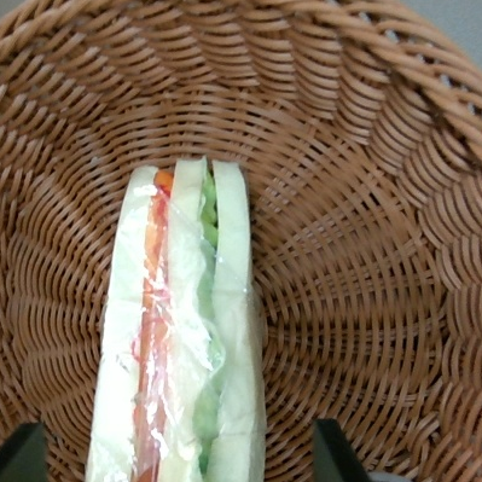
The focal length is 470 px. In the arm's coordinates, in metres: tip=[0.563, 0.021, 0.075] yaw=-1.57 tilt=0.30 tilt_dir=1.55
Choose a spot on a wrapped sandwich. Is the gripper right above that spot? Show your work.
Wrapped sandwich: pixel (178, 370)
Spot straight below the gripper: (175, 406)
Gap right in the image ≈ 0.002 m
Gap up in the image ≈ 0.015 m
Image right, in the arm's axes = (cos(yaw), sin(yaw)) = (cos(-1.57), sin(-1.57)) = (0.001, -1.000)
Image up, in the arm's axes = (-sin(yaw), cos(yaw)) = (1.000, 0.001)
Move = gap right · image right + gap up · image up = 0.002 · (0.001, -1.000) + 0.015 · (1.000, 0.001) = (0.015, -0.002) m
New position = tip + move = (0.563, 0.021) + (0.015, -0.002) = (0.578, 0.019) m
Length of the move = √(0.015² + (-0.002)²) = 0.015 m
Lined up (within 0.02 m)? 0.015 < 0.02, so yes
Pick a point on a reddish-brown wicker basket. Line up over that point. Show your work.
Reddish-brown wicker basket: pixel (388, 262)
Spot straight below the gripper: (175, 406)
Gap right in the image ≈ 0.073 m
Gap up in the image ≈ 0.043 m
Image right, in the arm's axes = (cos(yaw), sin(yaw)) = (cos(-1.57), sin(-1.57)) = (0.001, -1.000)
Image up, in the arm's axes = (-sin(yaw), cos(yaw)) = (1.000, 0.001)
Move = gap right · image right + gap up · image up = 0.073 · (0.001, -1.000) + 0.043 · (1.000, 0.001) = (0.043, -0.073) m
New position = tip + move = (0.563, 0.021) + (0.043, -0.073) = (0.606, -0.052) m
Length of the move = √(0.043² + (-0.073)²) = 0.085 m
Already lined up (within 0.02 m)? 0.085 ≥ 0.02, so no
